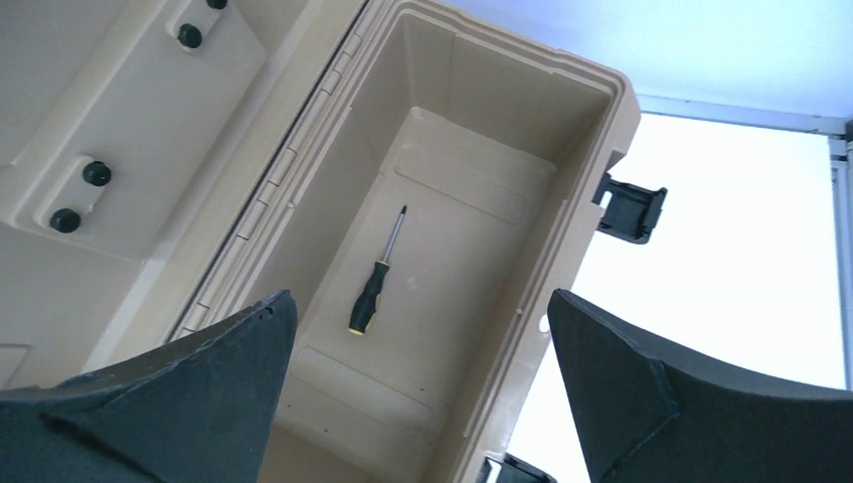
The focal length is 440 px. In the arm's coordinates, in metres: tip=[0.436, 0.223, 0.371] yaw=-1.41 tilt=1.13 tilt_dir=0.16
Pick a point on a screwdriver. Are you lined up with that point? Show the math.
Screwdriver: pixel (368, 299)
Spot straight below the gripper: (428, 337)
Error right in the image ≈ -0.065 m
Error up in the image ≈ 0.041 m
Image right, in the arm's axes = (cos(yaw), sin(yaw)) = (cos(-1.41), sin(-1.41)) = (0.160, -0.987)
Image up, in the arm's axes = (-sin(yaw), cos(yaw)) = (0.987, 0.160)
Move = error right * image right + error up * image up = -0.065 * (0.160, -0.987) + 0.041 * (0.987, 0.160) = (0.030, 0.071) m
Goal = tip + move = (0.436, 0.223) + (0.030, 0.071) = (0.466, 0.294) m
Length of the move = sqrt(0.030^2 + 0.071^2) = 0.077 m
Lined up (within 0.02 m)? 0.077 >= 0.02, so no
